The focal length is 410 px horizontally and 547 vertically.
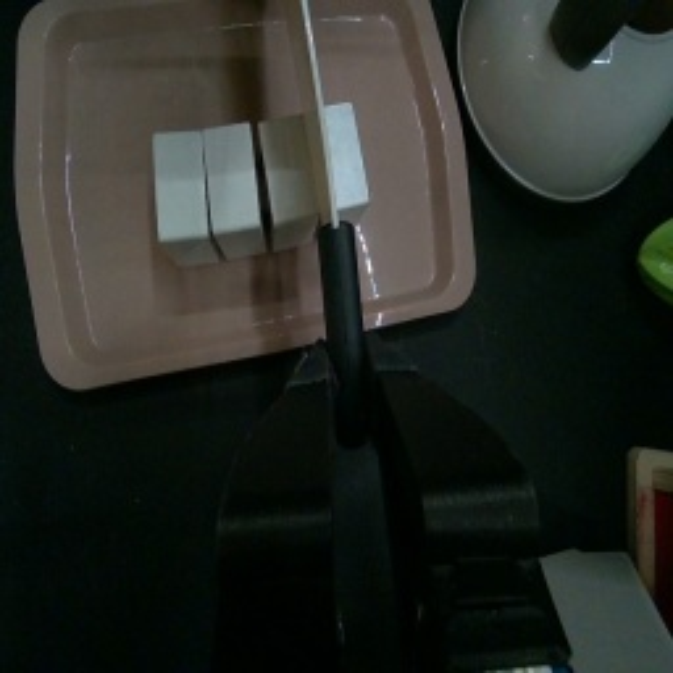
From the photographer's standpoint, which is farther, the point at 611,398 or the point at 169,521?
the point at 611,398

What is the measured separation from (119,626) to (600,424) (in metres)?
0.25

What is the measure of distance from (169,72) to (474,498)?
208 millimetres

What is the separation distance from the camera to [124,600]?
0.573 ft

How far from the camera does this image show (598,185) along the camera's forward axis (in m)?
0.22

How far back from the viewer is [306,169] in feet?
0.53

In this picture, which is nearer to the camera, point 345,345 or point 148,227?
point 345,345

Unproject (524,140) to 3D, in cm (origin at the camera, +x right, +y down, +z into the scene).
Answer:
(9.6, -7.5, 21.1)

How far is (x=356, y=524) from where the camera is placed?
0.640 ft

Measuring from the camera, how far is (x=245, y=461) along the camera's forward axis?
8.1 cm

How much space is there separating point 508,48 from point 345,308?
150 mm

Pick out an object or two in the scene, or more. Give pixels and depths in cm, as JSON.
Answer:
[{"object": "black-handled knife", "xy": [329, 277], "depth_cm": 12.4}, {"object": "roll", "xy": [235, 185], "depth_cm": 16.0}]

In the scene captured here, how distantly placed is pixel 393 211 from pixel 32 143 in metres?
0.17

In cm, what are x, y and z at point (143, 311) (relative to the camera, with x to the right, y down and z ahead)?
(-8.9, -0.8, 18.8)

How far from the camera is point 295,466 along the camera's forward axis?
8.1 cm

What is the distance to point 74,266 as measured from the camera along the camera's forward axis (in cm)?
18.4

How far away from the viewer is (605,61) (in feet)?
0.60

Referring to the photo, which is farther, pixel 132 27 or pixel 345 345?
pixel 132 27
